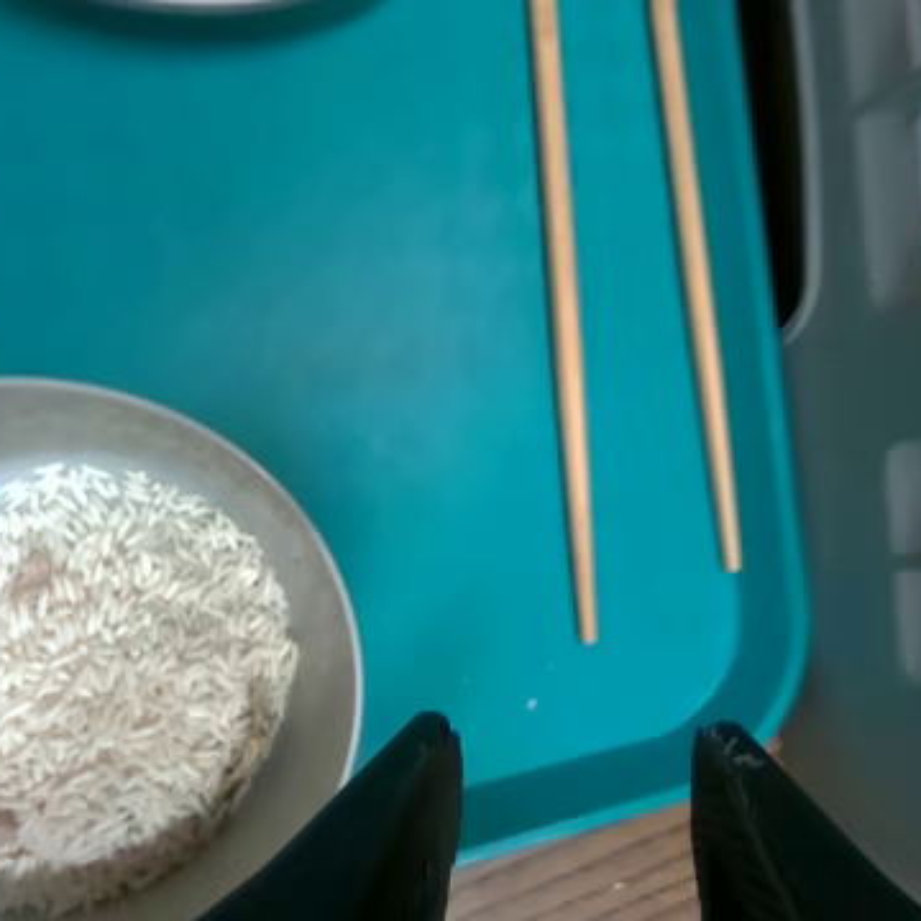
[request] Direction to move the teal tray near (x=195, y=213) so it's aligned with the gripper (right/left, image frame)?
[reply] right
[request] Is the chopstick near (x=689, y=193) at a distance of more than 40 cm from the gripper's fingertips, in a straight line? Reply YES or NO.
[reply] NO
